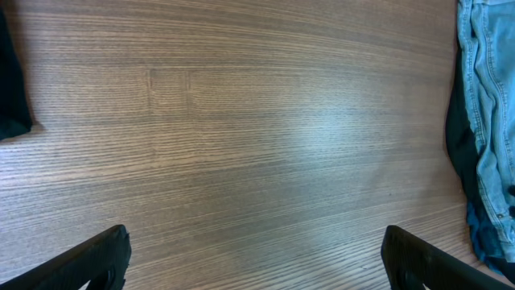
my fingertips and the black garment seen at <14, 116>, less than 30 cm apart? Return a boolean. true
